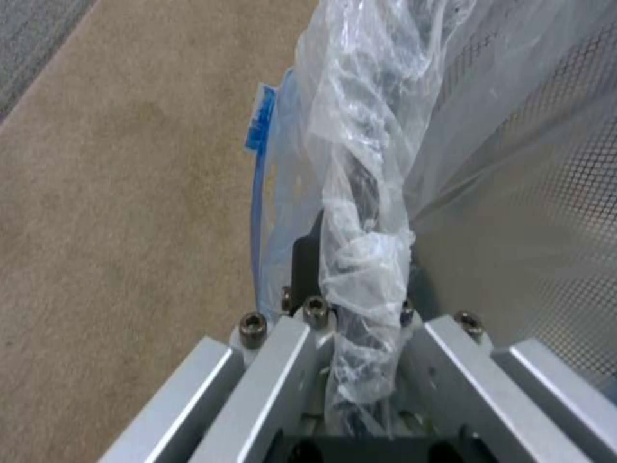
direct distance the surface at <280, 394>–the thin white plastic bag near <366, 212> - 5.3 cm.
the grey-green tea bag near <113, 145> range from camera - No grey-green tea bag in view.
